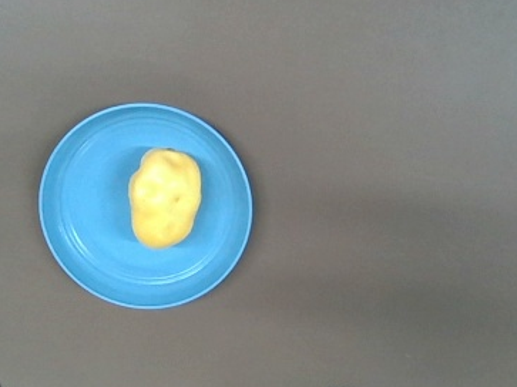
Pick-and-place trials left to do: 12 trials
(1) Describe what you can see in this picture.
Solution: A round blue plate sits on a plain grey-brown surface, towards the left side of the view. A lumpy yellow object that looks like a potato rests on it. The rest of the surface is empty.
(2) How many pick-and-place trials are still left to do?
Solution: 12 trials
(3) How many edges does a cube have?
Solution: A cube has twelve edges.
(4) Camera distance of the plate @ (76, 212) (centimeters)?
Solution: 53.1 cm
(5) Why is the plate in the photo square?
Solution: The plate is not square; it is round.
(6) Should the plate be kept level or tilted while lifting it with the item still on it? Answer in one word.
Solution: Level
